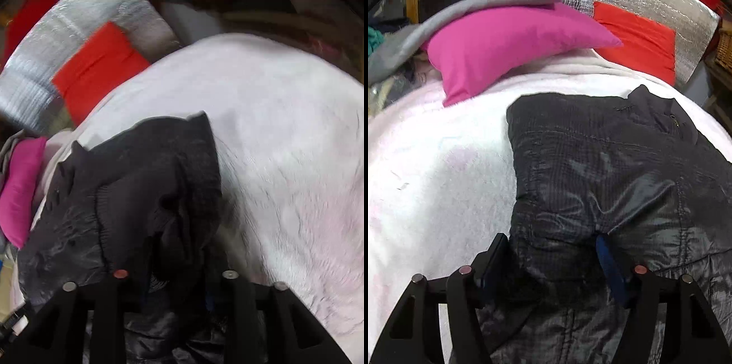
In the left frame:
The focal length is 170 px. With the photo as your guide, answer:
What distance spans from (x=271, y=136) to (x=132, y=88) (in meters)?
0.40

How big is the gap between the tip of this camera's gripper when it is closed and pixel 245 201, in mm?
66

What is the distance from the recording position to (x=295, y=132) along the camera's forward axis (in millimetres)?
138

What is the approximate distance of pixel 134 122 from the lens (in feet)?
0.93

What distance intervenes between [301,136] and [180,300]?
172 mm

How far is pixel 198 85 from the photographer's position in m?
0.26

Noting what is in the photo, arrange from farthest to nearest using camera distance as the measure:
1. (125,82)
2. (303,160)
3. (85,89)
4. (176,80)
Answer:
(85,89) > (125,82) > (176,80) > (303,160)

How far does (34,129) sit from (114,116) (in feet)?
2.77

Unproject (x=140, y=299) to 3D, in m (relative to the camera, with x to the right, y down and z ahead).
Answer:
(-0.017, 0.050, 0.059)

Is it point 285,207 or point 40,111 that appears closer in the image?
point 285,207

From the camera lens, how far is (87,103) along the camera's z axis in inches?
21.96

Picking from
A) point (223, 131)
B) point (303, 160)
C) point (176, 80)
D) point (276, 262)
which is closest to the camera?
point (276, 262)

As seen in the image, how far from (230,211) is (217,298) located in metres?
0.08

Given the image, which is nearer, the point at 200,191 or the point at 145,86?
the point at 200,191

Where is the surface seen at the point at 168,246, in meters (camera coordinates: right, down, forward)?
(-0.007, 0.037, 0.094)

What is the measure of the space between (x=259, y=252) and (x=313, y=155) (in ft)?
0.32

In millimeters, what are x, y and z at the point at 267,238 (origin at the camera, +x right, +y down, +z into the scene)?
(63, 39, 109)

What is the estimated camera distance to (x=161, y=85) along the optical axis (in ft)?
1.06

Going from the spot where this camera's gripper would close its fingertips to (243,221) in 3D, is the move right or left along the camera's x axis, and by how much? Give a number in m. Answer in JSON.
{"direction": "right", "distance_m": 0.055}

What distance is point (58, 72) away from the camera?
55.2 cm

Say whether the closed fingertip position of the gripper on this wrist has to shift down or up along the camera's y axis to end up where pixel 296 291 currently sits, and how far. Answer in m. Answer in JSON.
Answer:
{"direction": "down", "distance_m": 0.023}

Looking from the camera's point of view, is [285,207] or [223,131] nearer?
[285,207]

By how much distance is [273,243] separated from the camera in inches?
4.12

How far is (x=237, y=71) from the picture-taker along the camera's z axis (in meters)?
0.23

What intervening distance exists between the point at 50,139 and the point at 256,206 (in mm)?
724

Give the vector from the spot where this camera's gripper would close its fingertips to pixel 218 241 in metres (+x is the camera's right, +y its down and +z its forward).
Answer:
(0.036, 0.000, 0.002)

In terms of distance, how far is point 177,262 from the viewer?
0.09 meters
